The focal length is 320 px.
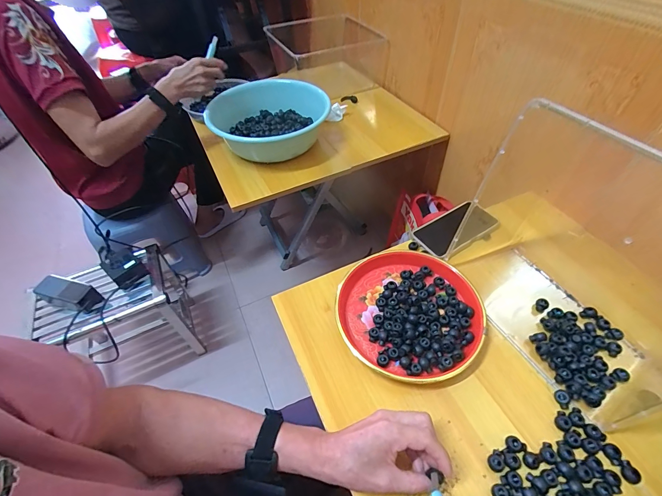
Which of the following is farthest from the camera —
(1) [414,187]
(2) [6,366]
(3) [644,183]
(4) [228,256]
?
(4) [228,256]

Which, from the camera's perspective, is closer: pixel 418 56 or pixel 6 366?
pixel 6 366

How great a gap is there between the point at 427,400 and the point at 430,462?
8.7cm

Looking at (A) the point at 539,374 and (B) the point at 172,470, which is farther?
(A) the point at 539,374

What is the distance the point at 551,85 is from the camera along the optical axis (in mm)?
592

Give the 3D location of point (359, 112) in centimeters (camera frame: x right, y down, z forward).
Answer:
(8.3, -39.1, 93.1)

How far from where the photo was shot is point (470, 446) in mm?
398

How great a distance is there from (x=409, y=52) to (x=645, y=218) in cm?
69.4

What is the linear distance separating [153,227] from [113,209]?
116 mm

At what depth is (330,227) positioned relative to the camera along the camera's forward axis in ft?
4.651

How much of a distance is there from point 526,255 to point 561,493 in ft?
1.148

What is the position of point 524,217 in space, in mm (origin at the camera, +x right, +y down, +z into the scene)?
(375, -60, 629)

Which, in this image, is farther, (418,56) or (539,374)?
(418,56)

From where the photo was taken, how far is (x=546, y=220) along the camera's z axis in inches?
24.58

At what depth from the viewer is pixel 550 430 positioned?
1.313ft

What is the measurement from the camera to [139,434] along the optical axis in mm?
340

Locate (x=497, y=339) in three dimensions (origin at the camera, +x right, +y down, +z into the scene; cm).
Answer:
(24.9, 13.7, 48.4)

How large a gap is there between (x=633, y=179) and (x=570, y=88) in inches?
7.31

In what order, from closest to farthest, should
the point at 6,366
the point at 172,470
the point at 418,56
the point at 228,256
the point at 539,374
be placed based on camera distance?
the point at 6,366 → the point at 172,470 → the point at 539,374 → the point at 418,56 → the point at 228,256

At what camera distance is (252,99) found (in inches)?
33.89

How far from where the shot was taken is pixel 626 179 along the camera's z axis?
1.757 ft

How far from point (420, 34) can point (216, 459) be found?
98.9 cm

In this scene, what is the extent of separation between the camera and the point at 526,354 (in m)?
0.469
